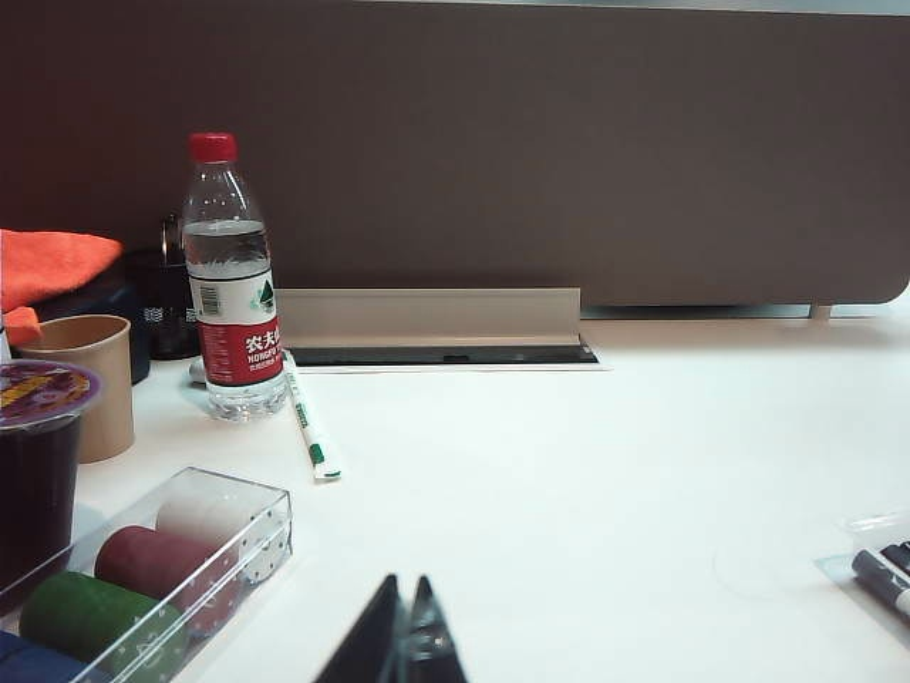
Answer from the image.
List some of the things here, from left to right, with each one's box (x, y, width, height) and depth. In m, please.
1. clear plastic box: [0, 468, 291, 215]; 0.304 m
2. orange cloth: [0, 229, 122, 115]; 0.569 m
3. dark plastic cup: [0, 360, 101, 255]; 0.320 m
4. brown paper cup: [18, 314, 117, 148]; 0.459 m
5. green thread spool: [20, 572, 168, 111]; 0.289 m
6. maroon thread spool: [95, 526, 147, 110]; 0.324 m
7. black mesh pen holder: [125, 249, 75, 111]; 0.665 m
8. white thread spool: [156, 494, 133, 89]; 0.355 m
9. plastic water bottle: [183, 132, 103, 289]; 0.491 m
10. black marker: [852, 549, 58, 67]; 0.359 m

